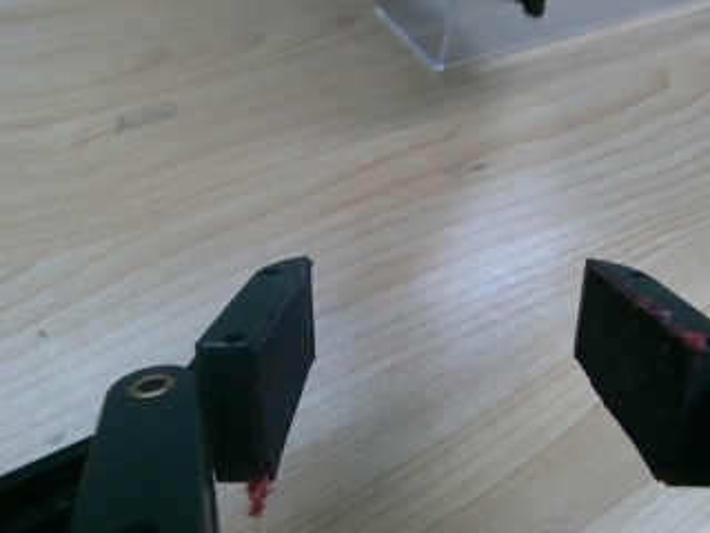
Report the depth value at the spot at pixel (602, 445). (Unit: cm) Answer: From the viewpoint of this photo, the spot at pixel (602, 445) is 13.0 centimeters away.
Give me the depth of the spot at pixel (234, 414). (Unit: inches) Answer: Looking through the camera, the spot at pixel (234, 414) is about 2.8 inches away.
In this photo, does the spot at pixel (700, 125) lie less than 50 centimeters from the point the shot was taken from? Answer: yes
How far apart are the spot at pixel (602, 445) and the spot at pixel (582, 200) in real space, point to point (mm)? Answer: The vector from the spot at pixel (602, 445) to the spot at pixel (582, 200) has a length of 96 millimeters.
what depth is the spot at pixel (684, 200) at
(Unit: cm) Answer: Looking through the camera, the spot at pixel (684, 200) is about 18.6 centimeters away.
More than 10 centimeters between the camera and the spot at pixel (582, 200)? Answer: yes
